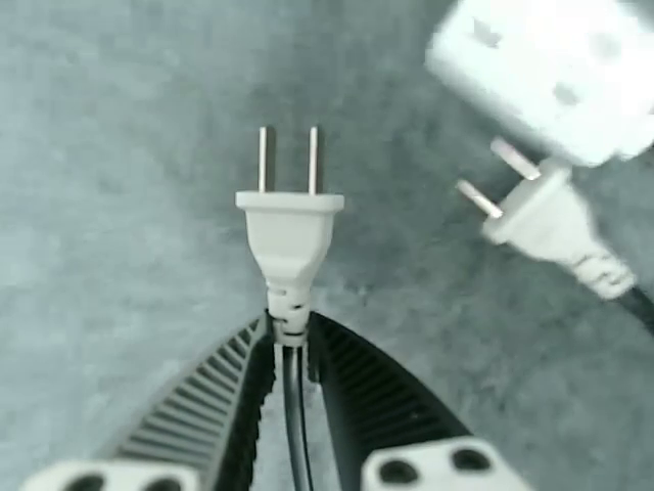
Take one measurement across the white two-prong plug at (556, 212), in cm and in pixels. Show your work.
Actual size ≈ 2.0 cm
Edge pixels: (534, 258), (571, 185)
Size in the image = √((571 − 534)² + (258 − 185)²) = 82 px
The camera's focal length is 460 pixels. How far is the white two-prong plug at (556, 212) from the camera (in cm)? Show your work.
Distance from the camera = focal length × actual size / size in the image = 460 × 2.0 / 82 = 11.2 cm
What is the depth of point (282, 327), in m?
0.122
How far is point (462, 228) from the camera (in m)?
0.134
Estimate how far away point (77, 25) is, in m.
0.146
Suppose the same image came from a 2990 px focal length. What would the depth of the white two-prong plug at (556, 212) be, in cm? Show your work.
Distance from the camera = focal length × actual size / size in the image = 2990 × 2.0 / 82 = 72.9 cm
